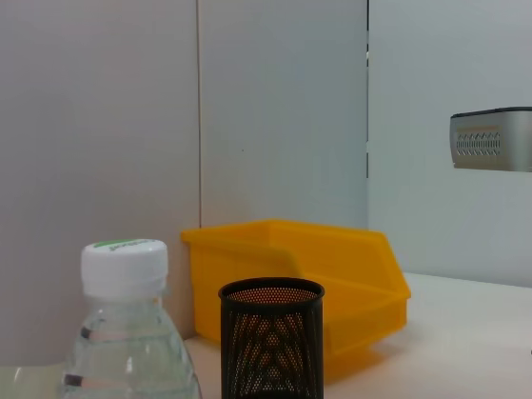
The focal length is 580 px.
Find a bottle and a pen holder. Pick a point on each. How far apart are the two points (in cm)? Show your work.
Bottle: pixel (125, 332), depth ≈ 21.9 cm
Pen holder: pixel (271, 336), depth ≈ 42.0 cm
Gap in the image plane ≈ 7.4 cm
Depth gap = 42.0 − 21.9 = 20.1 cm
Total distance = √(gap in the image plane² + depth gap²) = √(7.4² + 20.1²) = 21.4 cm
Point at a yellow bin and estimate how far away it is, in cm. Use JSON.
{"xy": [314, 266], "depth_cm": 68.3}
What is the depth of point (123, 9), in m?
0.580
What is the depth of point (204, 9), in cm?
67.3
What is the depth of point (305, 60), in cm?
84.8
